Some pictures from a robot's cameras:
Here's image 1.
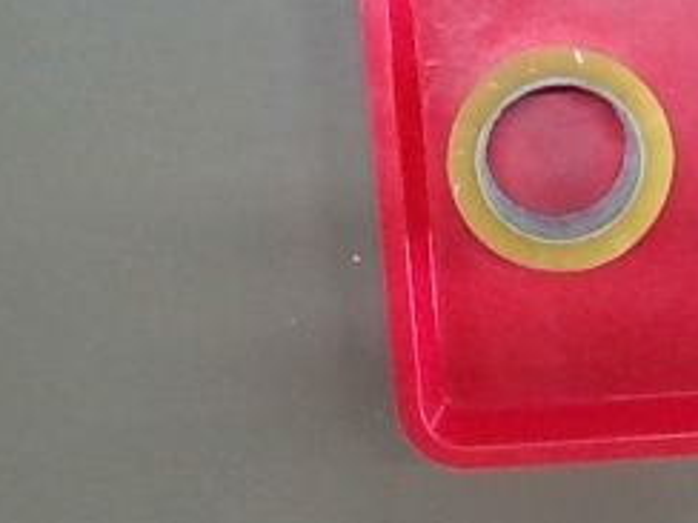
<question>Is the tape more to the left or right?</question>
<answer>right</answer>
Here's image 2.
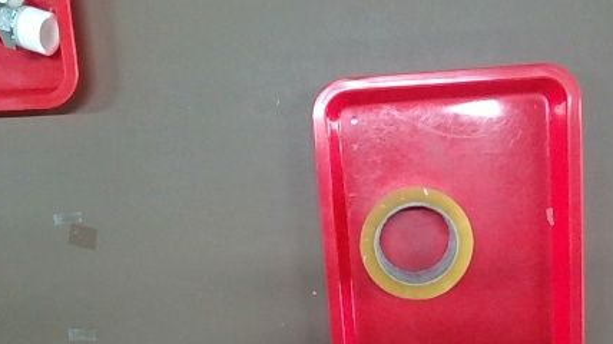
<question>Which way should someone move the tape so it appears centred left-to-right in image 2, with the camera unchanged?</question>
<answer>left</answer>
